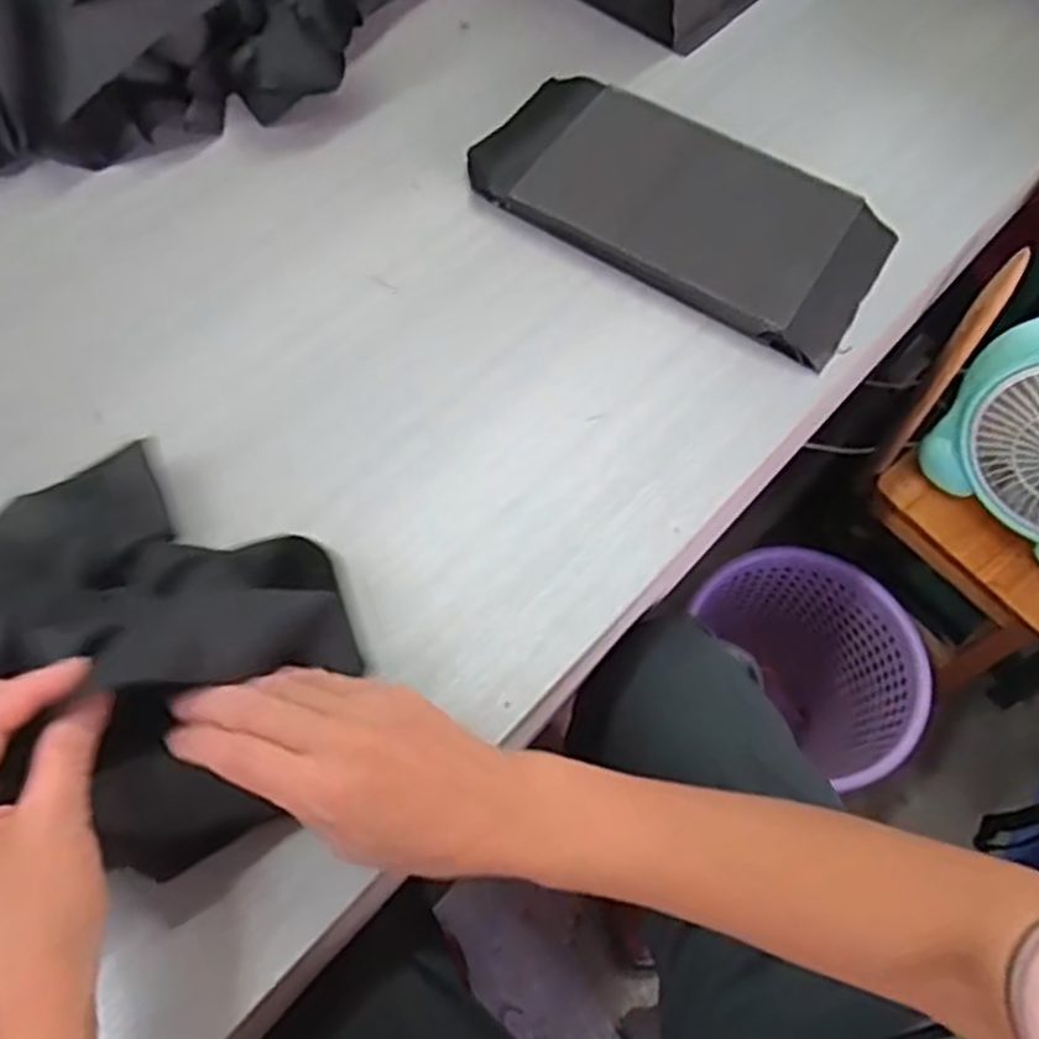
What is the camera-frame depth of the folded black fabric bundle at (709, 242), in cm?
64.8
